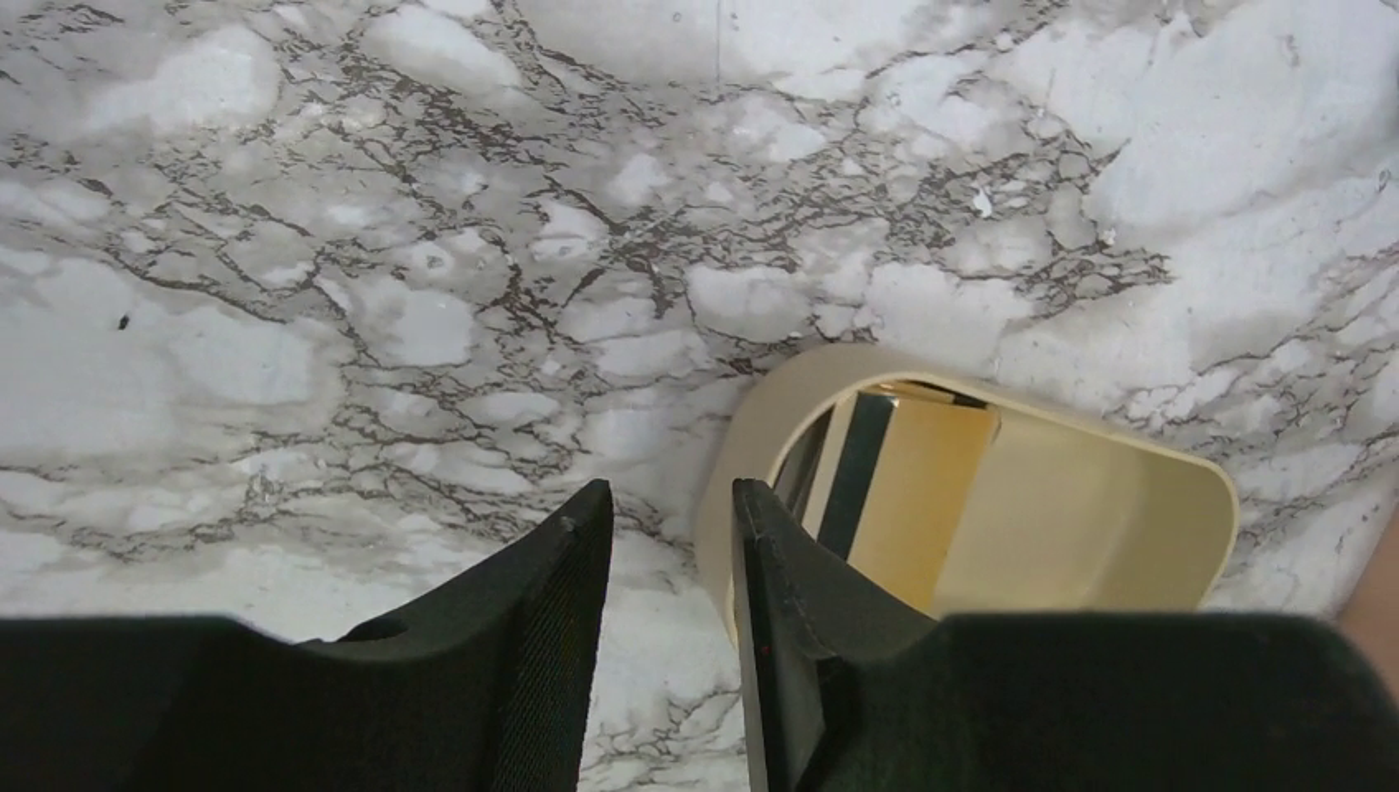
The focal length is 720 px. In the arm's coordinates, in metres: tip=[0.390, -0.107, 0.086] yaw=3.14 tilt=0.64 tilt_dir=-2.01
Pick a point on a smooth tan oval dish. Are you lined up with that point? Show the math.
Smooth tan oval dish: pixel (1071, 518)
Where the gripper would land if it went straight down: (608, 401)
Offset right in the picture: about 0.182 m
Offset up in the picture: about -0.065 m
Picture right, in the arm's axes = (cos(yaw), sin(yaw)) = (cos(3.14), sin(3.14)) = (-1.000, 0.002)
Picture up, in the arm's axes = (-sin(yaw), cos(yaw)) = (-0.002, -1.000)
Move = offset right * picture right + offset up * picture up = 0.182 * (-1.000, 0.002) + (-0.065) * (-0.002, -1.000) = (-0.182, 0.065) m
Target = tip + move = (0.390, -0.107) + (-0.182, 0.065) = (0.208, -0.042) m
Length of the move = sqrt((-0.182)^2 + 0.065^2) = 0.193 m
Lined up (within 0.02 m)? 0.193 >= 0.02, so no
